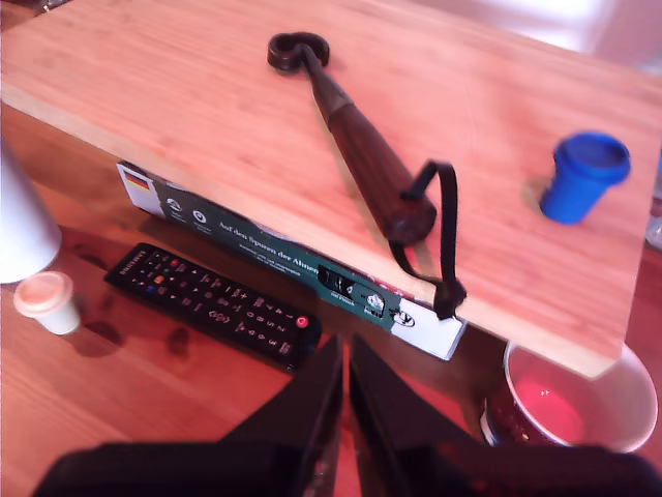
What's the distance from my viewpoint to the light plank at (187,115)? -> approximately 0.315 metres
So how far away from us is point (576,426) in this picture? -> approximately 0.318 metres
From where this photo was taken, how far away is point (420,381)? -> approximately 0.355 metres
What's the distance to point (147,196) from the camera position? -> approximately 0.419 metres
